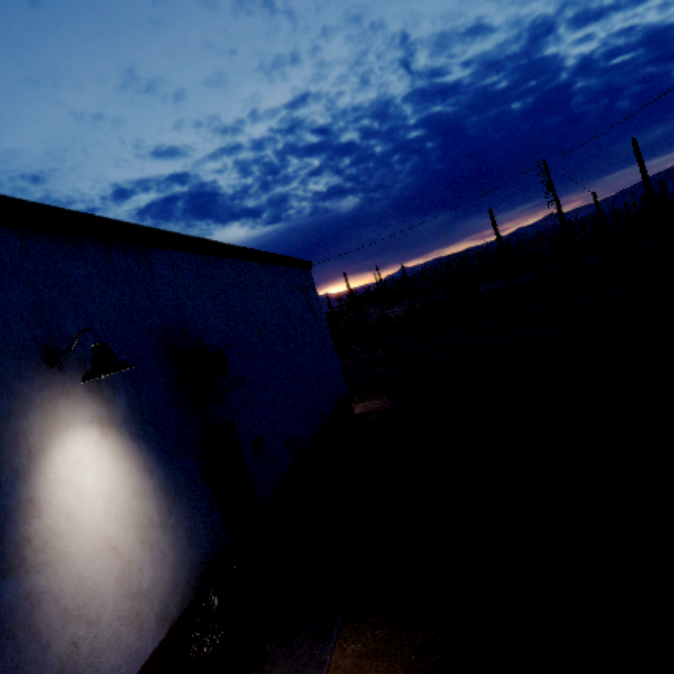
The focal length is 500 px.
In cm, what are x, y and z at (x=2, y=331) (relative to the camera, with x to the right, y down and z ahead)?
(-269, -4, 379)

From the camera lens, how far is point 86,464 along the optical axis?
4.29 m

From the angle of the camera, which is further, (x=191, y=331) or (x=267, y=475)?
(x=267, y=475)

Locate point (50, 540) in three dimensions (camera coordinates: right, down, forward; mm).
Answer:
(-2222, 1573, 3715)

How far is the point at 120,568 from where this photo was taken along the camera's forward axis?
4.36 metres

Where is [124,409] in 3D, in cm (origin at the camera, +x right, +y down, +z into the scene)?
(-221, 75, 499)

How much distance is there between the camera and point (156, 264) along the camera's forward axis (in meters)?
6.47

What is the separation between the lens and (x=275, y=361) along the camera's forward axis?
10.0 meters

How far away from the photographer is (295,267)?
1389 centimetres

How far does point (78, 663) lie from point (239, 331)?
18.3 ft

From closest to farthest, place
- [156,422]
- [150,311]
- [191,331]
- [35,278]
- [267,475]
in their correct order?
[35,278] → [156,422] → [150,311] → [191,331] → [267,475]

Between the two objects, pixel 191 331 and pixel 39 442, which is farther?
pixel 191 331

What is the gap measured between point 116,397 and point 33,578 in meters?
1.84

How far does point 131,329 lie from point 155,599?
2.78 meters

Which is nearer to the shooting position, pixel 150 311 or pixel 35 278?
pixel 35 278

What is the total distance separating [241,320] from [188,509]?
393 centimetres

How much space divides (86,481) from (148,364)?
171 cm

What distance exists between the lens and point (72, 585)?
3.80m

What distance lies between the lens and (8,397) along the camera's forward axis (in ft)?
12.1

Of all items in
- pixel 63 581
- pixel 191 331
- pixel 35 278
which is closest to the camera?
pixel 63 581

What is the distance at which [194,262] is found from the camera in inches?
300

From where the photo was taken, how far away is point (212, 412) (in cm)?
684

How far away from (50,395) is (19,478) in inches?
29.9
